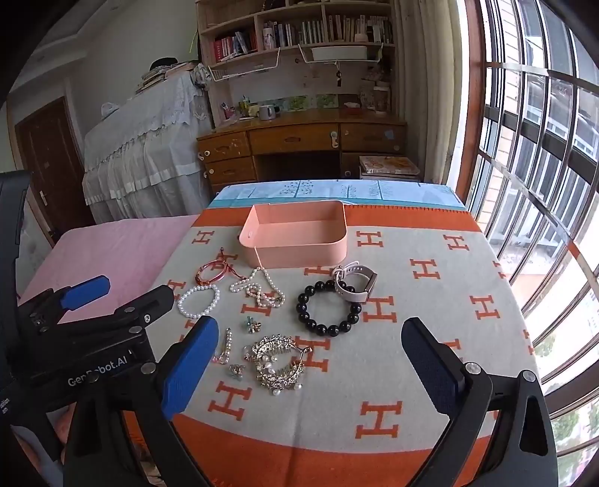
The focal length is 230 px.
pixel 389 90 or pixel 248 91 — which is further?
pixel 248 91

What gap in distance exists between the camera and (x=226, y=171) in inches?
50.60

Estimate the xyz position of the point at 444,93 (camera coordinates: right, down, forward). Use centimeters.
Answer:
(42.8, -52.1, 49.2)

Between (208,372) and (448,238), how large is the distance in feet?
1.53

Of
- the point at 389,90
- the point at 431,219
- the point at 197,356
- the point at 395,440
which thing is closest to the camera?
the point at 197,356

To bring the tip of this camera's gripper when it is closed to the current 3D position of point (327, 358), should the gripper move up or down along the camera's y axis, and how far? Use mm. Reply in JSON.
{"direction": "down", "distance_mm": 86}

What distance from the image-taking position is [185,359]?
73mm

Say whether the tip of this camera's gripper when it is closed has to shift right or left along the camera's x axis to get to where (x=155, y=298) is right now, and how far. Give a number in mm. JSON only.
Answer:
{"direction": "left", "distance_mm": 102}

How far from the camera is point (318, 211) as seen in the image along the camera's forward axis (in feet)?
1.48

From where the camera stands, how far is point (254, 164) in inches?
48.79

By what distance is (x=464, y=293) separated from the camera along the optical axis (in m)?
0.30

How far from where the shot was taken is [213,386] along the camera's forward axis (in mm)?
240

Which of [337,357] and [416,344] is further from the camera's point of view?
[337,357]

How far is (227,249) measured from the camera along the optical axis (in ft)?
1.42

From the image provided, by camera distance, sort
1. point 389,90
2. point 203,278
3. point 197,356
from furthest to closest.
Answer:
point 389,90, point 203,278, point 197,356

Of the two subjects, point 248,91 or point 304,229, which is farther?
point 248,91

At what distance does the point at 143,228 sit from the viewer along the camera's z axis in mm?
798

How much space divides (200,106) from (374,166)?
1227 millimetres

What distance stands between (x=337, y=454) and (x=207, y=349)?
0.647 feet

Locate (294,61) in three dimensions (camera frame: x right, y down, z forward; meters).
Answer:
(-0.109, -1.381, 1.171)

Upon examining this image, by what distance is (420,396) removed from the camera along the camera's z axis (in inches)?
8.16

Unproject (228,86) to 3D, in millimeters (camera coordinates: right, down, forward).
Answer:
(-612, -1286, 1282)

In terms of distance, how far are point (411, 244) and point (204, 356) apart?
0.39 m

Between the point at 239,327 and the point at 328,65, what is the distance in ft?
5.54

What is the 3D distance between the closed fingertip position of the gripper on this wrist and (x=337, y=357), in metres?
0.16

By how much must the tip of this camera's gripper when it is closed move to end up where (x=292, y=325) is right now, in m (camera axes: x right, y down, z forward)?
(-0.024, 0.054, 0.171)

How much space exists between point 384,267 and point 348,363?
0.558ft
